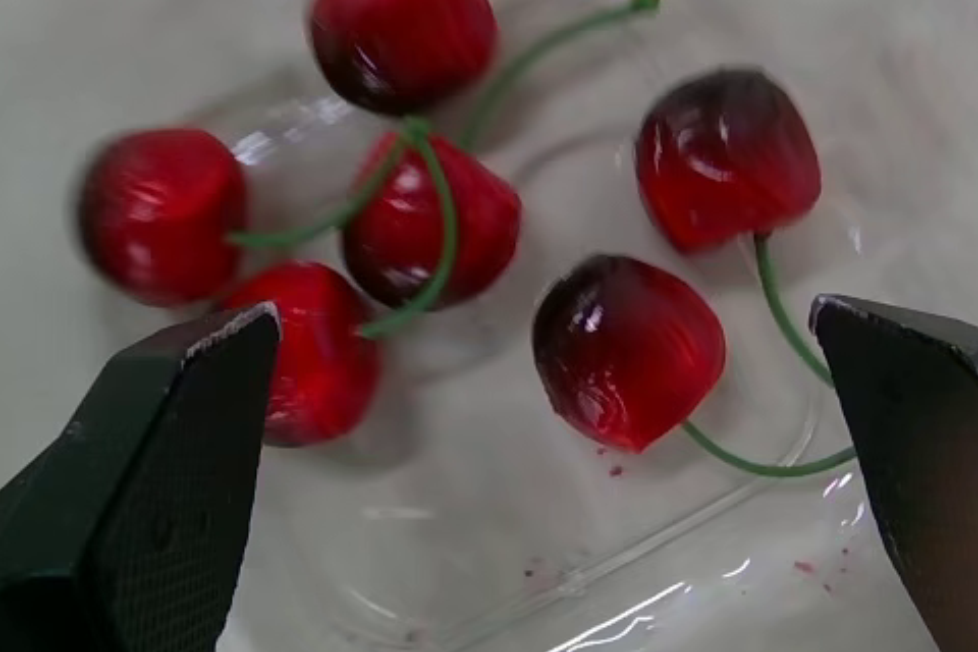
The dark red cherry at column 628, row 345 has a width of 1.2 in.
